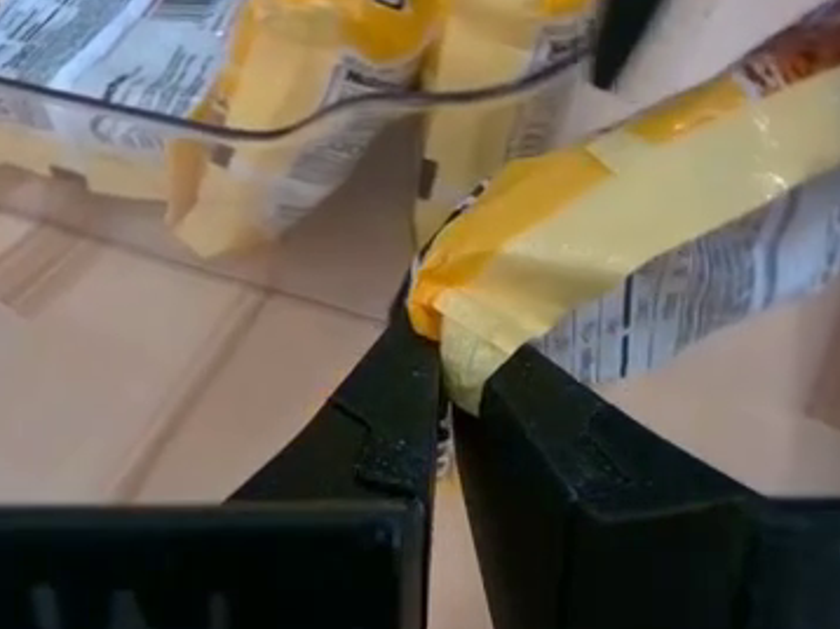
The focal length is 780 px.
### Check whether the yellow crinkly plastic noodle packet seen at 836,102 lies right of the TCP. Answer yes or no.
Yes.

